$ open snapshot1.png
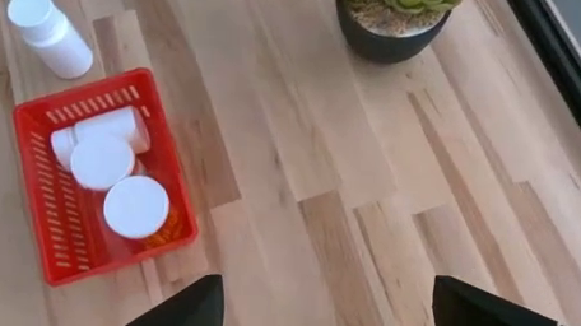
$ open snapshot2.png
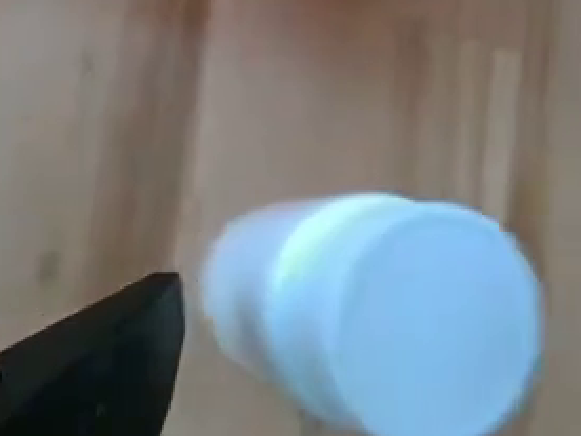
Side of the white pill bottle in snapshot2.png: right.
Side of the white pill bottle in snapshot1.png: left.
